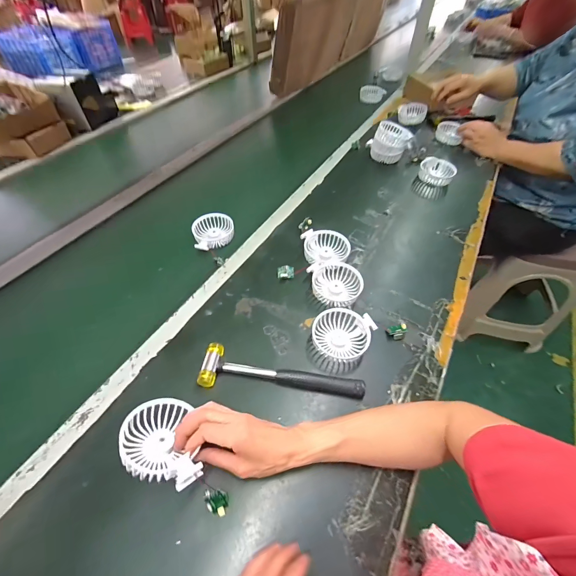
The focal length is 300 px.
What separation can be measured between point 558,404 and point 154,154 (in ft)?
5.91

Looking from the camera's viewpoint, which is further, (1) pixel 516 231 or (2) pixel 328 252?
(1) pixel 516 231

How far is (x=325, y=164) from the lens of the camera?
2.785 feet

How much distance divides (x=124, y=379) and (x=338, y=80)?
1.25 meters

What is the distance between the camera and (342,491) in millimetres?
370

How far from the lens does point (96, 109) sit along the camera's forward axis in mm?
1021

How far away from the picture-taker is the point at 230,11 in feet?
4.39

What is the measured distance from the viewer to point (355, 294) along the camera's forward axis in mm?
535

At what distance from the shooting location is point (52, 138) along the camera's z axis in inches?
35.58

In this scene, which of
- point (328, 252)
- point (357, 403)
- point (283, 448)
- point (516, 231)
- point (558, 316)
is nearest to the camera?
point (283, 448)

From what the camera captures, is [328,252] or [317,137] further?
[317,137]

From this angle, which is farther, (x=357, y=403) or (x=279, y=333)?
(x=279, y=333)

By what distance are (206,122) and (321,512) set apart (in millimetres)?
1347

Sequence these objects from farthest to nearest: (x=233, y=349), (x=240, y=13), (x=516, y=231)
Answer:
(x=240, y=13) → (x=516, y=231) → (x=233, y=349)

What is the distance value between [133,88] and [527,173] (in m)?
1.40

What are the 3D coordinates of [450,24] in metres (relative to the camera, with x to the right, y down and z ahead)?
(1.056, -1.717, 1.960)

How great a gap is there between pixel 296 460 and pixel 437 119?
3.639 ft

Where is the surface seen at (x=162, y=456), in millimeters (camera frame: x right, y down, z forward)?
(-143, 192, 343)

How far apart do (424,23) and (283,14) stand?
0.54 m

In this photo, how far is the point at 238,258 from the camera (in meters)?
0.61

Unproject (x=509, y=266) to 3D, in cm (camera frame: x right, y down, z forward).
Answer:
(77.6, -7.6, 105.5)

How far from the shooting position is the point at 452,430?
0.35 metres

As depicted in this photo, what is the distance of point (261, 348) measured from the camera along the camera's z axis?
0.49 m
